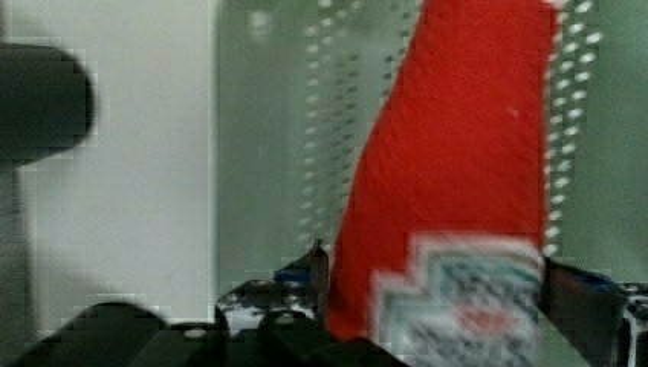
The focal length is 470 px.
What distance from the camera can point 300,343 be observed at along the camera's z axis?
0.095 metres

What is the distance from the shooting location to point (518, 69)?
0.156 meters

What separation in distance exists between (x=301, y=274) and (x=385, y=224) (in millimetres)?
39

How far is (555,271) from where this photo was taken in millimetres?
147

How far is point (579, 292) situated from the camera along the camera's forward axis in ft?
0.436

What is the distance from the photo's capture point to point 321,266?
141mm

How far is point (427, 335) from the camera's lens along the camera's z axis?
6.15 inches

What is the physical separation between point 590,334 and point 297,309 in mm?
80

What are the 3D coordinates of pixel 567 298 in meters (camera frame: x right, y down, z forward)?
(0.069, 0.035, 0.139)

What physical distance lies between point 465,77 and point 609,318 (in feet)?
0.269

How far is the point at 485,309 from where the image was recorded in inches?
6.09

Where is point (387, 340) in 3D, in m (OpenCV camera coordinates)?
(0.019, 0.054, 0.158)

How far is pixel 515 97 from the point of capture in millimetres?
155

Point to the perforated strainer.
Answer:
(266,153)

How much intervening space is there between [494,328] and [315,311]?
0.072m

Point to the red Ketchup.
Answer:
(459, 153)
